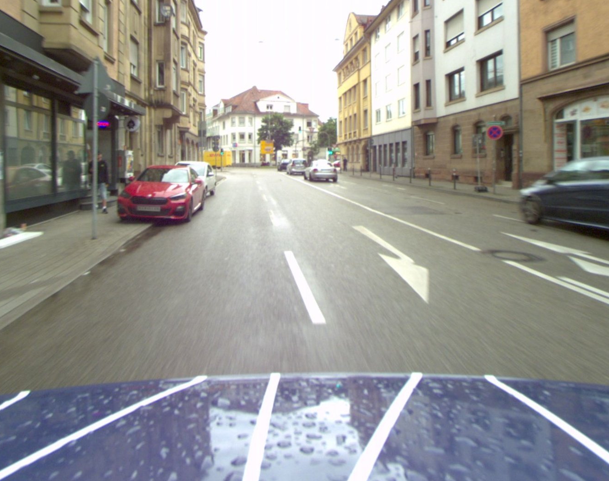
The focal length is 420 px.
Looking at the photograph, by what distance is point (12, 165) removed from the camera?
790 cm

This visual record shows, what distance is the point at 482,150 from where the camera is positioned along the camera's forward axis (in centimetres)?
2254

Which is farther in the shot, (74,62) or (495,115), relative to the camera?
(495,115)

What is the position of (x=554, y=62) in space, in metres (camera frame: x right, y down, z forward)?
(10.09, -7.24, 16.59)

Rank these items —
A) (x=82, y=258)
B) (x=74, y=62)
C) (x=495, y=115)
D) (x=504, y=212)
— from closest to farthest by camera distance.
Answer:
(x=82, y=258) < (x=74, y=62) < (x=504, y=212) < (x=495, y=115)

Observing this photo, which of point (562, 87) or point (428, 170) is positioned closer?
point (562, 87)

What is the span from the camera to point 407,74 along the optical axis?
3073 centimetres

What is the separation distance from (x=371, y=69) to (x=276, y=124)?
3574 centimetres

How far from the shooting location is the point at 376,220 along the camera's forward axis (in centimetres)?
1111

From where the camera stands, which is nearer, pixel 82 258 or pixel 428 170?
pixel 82 258

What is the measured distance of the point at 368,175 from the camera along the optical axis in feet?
122

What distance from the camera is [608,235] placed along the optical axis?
7999 millimetres

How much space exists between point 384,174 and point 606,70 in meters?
22.2

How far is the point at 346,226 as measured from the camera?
10278mm

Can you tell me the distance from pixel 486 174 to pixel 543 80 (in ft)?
19.1

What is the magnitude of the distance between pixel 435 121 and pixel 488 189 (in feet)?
30.2

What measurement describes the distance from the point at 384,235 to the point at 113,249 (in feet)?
17.6

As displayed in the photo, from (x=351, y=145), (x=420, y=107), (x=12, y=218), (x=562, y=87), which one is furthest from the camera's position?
(x=351, y=145)

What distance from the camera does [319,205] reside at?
47.9 ft

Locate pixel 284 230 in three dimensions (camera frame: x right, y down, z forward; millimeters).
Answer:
(-493, -271, 9704)

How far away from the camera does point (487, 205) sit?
15116mm

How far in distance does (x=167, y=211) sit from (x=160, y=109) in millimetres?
11641

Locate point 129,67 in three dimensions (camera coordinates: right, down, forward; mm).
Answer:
(-7141, -6976, 15576)
